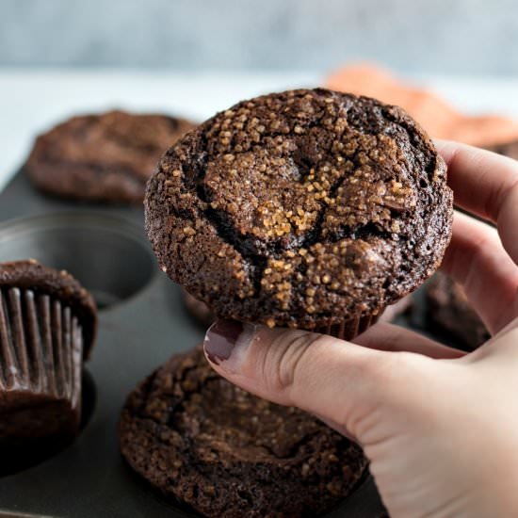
Find the depth of the spot at pixel [207, 156].
Relative to the camera, the spot at pixel [207, 156] sits at a depth of 30.3 cm.
What distance separates the chocolate muffin seen at [300, 210] from the camera?
The chocolate muffin seen at [300, 210] is at a depth of 28.7 cm.
Distance from the spot at pixel [256, 246] to the chocolate muffin seen at [300, 210]?
Measured point to point, the chocolate muffin seen at [300, 210] and the spot at pixel [256, 246] are 1.6 cm apart.
